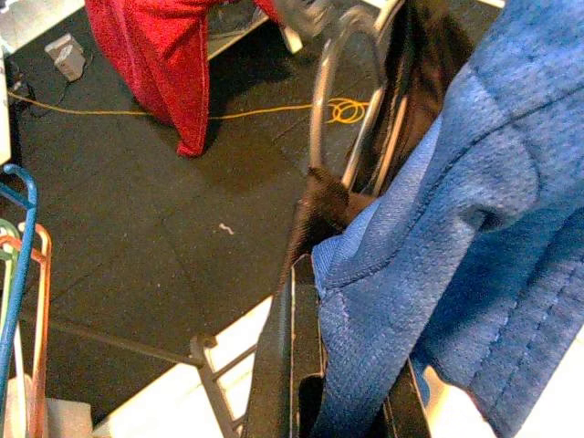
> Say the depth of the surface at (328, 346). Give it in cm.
6.7 cm
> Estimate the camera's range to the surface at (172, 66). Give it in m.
1.059 m
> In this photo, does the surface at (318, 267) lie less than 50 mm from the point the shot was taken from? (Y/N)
N
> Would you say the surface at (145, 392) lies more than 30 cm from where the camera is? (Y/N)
Y
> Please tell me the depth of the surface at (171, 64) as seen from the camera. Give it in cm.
105.4 cm
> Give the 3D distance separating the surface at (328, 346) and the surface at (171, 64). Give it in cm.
114.6 cm
